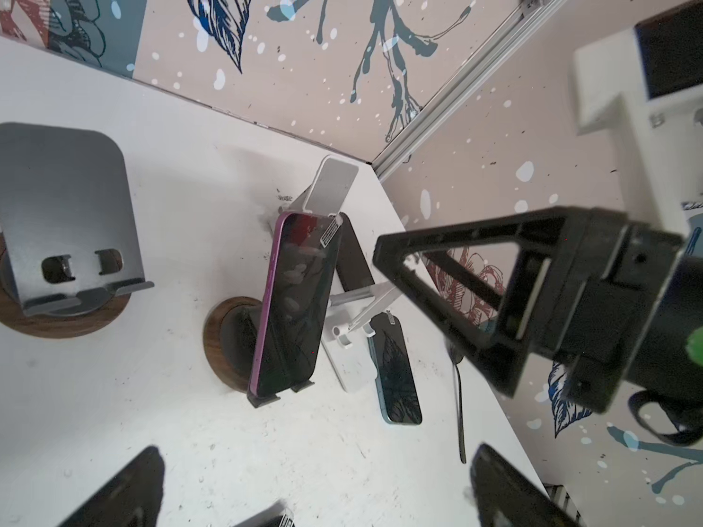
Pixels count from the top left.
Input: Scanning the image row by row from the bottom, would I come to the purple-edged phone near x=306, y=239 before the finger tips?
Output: no
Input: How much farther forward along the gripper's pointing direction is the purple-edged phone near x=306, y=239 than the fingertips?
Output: 7.0 inches
